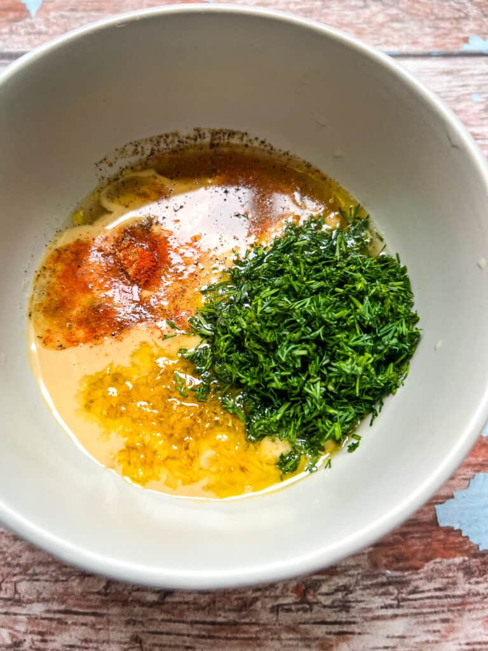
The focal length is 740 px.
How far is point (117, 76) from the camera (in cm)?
21.0
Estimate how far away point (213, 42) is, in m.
0.205
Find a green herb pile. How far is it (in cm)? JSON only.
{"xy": [305, 335], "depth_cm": 20.9}
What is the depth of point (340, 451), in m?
0.215
